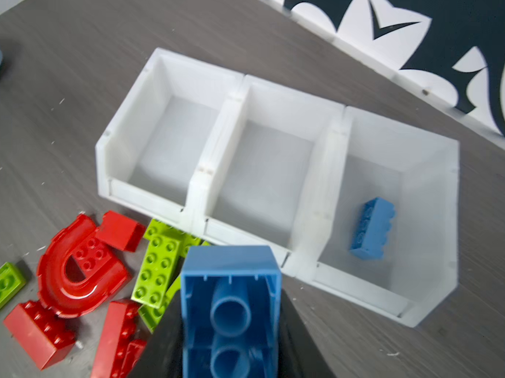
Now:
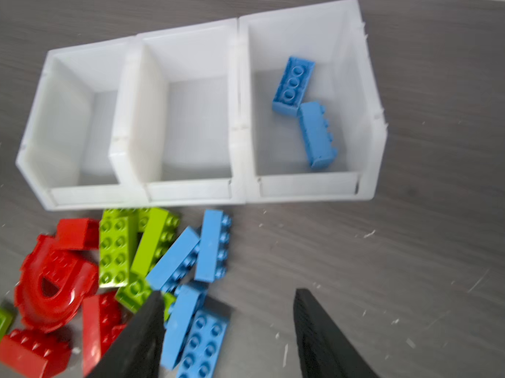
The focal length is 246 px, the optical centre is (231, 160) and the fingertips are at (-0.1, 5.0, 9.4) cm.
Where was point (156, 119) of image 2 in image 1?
[231, 154]
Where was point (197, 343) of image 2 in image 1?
out of view
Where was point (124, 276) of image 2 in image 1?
[158, 298]
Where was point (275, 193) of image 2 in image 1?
[326, 283]
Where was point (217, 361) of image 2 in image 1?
out of view
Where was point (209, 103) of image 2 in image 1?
[280, 157]
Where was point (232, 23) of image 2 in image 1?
[339, 108]
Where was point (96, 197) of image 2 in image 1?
[153, 206]
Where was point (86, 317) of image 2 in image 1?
[107, 322]
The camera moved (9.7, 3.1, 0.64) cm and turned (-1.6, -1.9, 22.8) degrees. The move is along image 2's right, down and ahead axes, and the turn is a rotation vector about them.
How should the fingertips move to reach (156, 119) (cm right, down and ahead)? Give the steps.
Match in image 1: (231, 154)
Lens distortion: small
Without the rotation = (231, 154) rotated by (1.6, 1.9, -22.8) degrees = (235, 146)
Disparity in x = 235 − 156 = 79 px
Pixels from centre = 235 − 231 = 4 px
Depth = (focal length × move right − pixels from centre × move ahead) / disparity = (246 × 9.7 − 4 × 0.64) / 79 = (2386.2 − 2.56) / 79 = 2383.64 / 79 = 30.2 cm
Right of the camera ≈ -9.2 cm
Down from the camera ≈ -4.8 cm
Offset = (right, down, depth) − fingertips = (-9.2, -4.8, 30.2) − (-0.1, 5.0, 9.4) = (-9.1, -9.8, 20.8) cm
Between the fingers? no
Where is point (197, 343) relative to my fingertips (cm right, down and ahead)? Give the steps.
Match in image 1: out of view, so can't triangulate
Depth ≈ 22.7 cm
Right of the camera ≈ -3.1 cm
Down from the camera ≈ 15.9 cm
Offset = (right, down, depth) − fingertips = (-3.1, 15.9, 22.7) − (-0.1, 5.0, 9.4) = (-3.0, 10.9, 13.3) cm
Between the fingers? no
